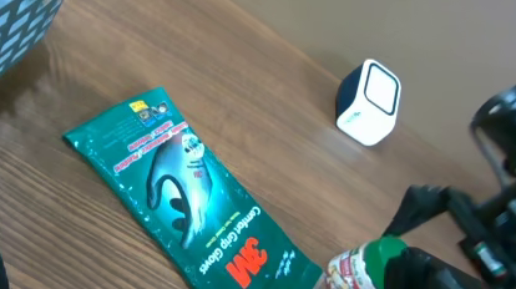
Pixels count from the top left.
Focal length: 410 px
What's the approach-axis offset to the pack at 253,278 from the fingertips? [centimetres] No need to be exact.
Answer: 23 cm
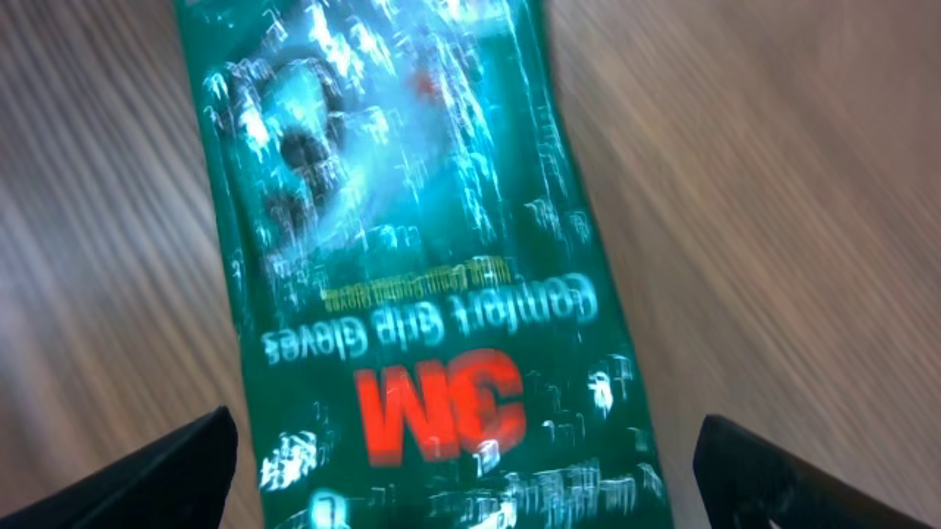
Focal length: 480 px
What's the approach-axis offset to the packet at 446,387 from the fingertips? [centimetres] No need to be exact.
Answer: 6 cm
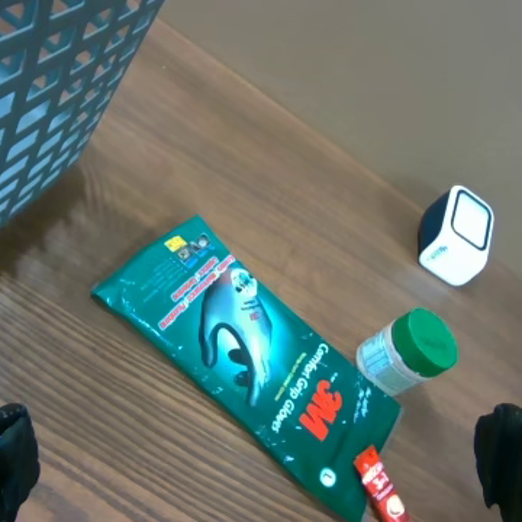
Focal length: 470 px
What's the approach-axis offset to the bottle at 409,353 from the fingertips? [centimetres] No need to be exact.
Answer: 29 cm
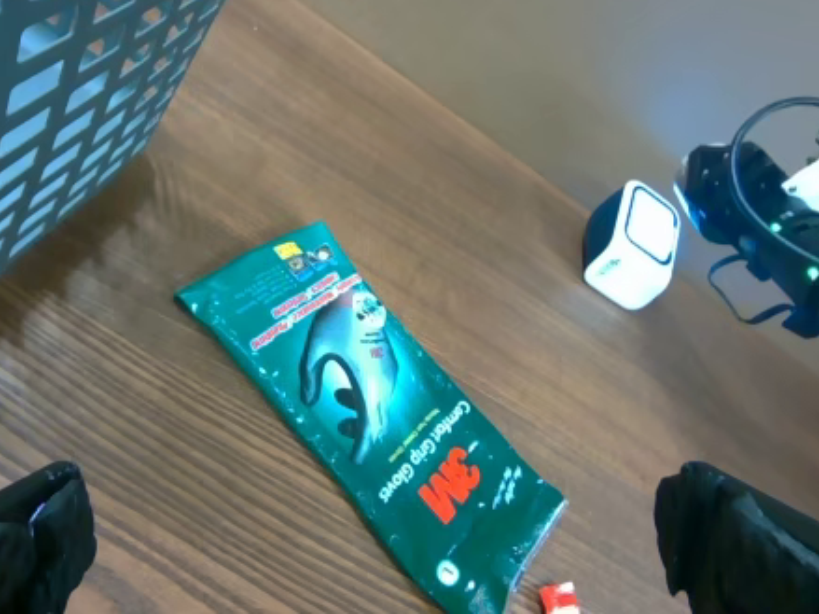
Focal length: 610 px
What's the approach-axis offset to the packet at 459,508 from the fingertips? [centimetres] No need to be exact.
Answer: 23 cm
